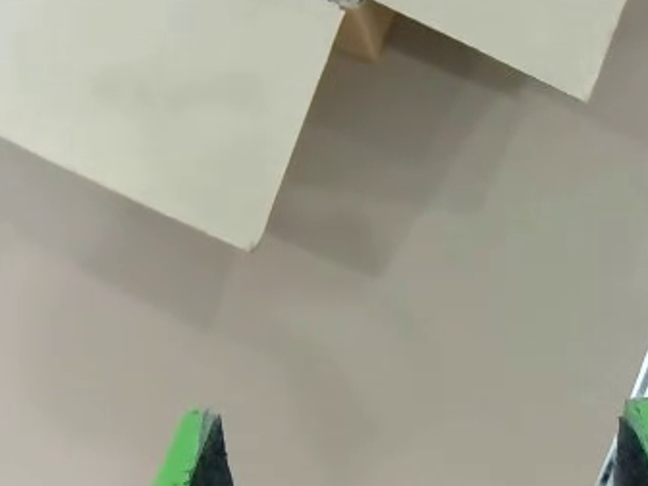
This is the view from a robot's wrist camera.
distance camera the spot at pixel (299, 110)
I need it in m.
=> 0.333
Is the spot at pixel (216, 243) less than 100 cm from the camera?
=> Yes.
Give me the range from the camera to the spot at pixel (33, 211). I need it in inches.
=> 17.8
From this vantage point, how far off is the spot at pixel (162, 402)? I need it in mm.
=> 435
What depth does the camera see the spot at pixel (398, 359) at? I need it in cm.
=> 40.9
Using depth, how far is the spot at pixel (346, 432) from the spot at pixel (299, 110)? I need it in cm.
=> 19.7
